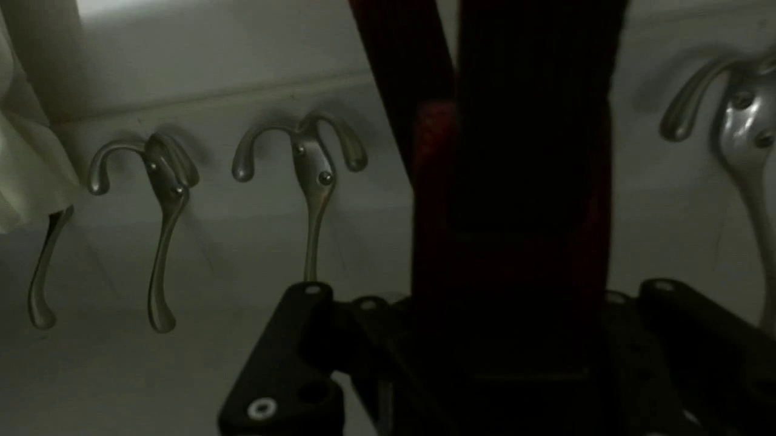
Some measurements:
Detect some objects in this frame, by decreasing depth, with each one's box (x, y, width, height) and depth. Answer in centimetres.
silver metal coat hook: [88, 133, 111, 200], 25.1 cm
white curtain: [0, 13, 79, 220], 24.0 cm
silver metal coat hook: [232, 111, 135, 170], 22.9 cm
silver metal coat hook: [660, 53, 116, 284], 17.4 cm

